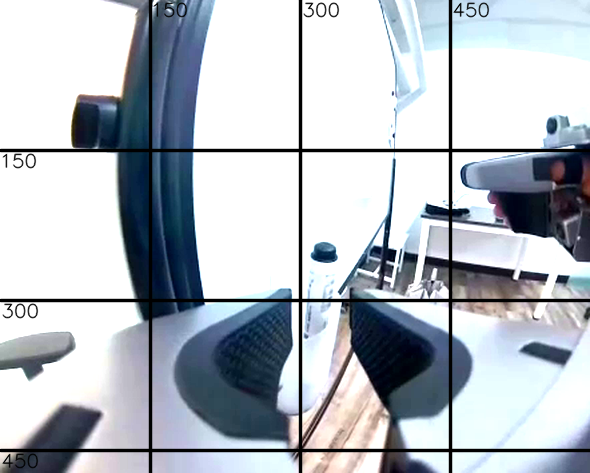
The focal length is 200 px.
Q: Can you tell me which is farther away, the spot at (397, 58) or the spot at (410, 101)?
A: The spot at (410, 101).
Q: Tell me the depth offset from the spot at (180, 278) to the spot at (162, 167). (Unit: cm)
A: -2.5 centimetres.
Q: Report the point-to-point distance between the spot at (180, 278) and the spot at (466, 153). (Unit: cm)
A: 245.6 centimetres.
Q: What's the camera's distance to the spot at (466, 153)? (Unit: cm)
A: 152.0 centimetres.
